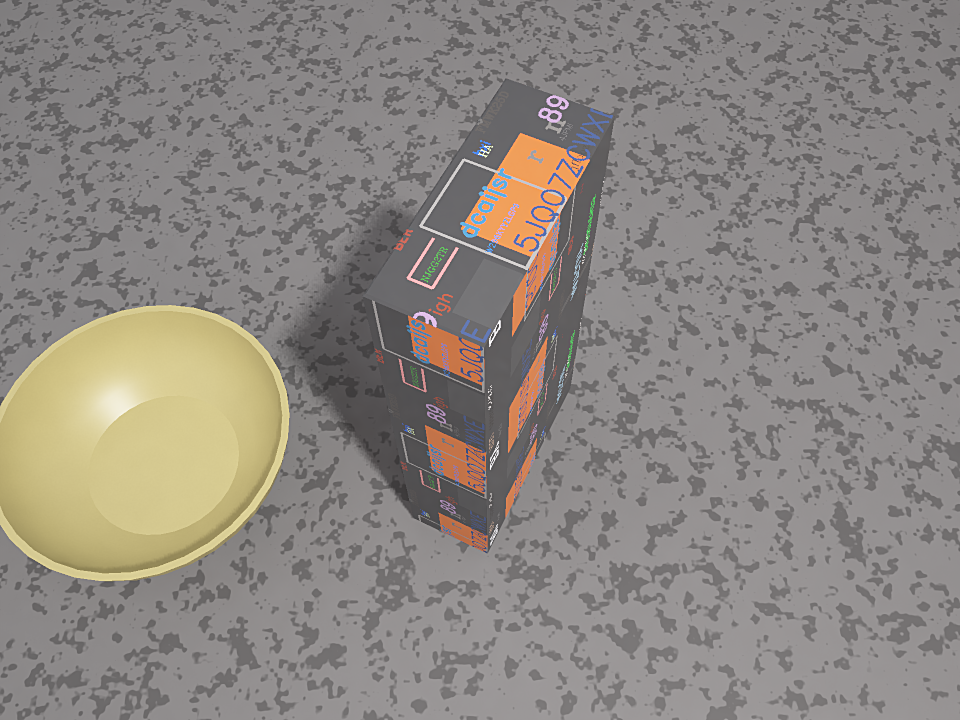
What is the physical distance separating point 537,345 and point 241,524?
145 millimetres

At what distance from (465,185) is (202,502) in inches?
8.46

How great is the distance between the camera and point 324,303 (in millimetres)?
454

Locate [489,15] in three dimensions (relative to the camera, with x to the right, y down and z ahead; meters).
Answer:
(0.006, -0.208, 0.552)

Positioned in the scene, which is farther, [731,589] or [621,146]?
[621,146]

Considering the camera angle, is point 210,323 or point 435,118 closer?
point 210,323

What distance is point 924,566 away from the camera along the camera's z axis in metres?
0.387

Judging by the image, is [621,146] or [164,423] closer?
[164,423]

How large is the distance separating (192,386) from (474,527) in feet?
0.504

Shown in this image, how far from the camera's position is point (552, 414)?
1.335 feet

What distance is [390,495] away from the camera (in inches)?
15.94

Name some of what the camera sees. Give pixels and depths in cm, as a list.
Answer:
- box [489, 306]: 24.0 cm

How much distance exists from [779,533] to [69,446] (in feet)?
1.034

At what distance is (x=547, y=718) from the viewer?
35.9 centimetres

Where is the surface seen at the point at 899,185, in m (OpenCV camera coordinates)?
(0.223, -0.093, 0.486)

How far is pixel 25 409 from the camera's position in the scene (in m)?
0.396

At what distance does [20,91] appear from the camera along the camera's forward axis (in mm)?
527

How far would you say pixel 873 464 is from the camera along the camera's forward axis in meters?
0.409
